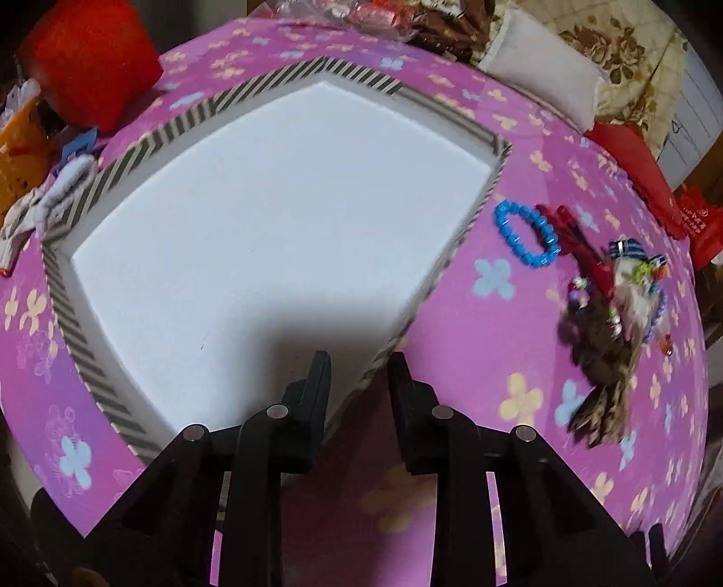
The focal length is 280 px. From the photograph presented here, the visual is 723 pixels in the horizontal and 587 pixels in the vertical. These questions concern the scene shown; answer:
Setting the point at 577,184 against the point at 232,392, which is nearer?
the point at 232,392

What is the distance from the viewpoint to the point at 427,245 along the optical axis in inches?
6.88

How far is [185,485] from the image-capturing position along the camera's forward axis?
45mm

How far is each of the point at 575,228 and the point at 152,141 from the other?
37.1 centimetres

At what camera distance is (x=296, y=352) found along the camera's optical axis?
13.6 cm

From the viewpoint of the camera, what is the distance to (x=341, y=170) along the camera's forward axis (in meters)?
0.19

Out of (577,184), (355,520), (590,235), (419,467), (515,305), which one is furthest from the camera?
(577,184)

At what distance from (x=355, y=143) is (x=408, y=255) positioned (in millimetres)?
117

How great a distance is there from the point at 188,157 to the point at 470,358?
0.855 feet

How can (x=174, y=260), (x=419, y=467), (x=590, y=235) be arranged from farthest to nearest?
(x=590, y=235) > (x=174, y=260) > (x=419, y=467)

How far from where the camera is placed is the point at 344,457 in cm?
11.9

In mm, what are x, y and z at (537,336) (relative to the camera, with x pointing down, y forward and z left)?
(29, 164, -127)

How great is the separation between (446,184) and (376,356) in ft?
0.49

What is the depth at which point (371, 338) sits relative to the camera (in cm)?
14.5

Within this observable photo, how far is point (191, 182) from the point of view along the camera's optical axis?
0.17 metres

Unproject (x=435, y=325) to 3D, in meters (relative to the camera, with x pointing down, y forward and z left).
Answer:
(0.018, 0.156, -0.045)

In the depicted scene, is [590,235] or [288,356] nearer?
[288,356]

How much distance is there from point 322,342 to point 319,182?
11.4 centimetres

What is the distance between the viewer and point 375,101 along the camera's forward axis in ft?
0.79

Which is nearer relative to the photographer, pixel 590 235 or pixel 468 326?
pixel 468 326

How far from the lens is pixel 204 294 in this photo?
0.457ft

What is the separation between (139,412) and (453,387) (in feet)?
0.57

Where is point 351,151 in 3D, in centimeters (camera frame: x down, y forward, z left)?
(-11.8, 20.6, 0.5)
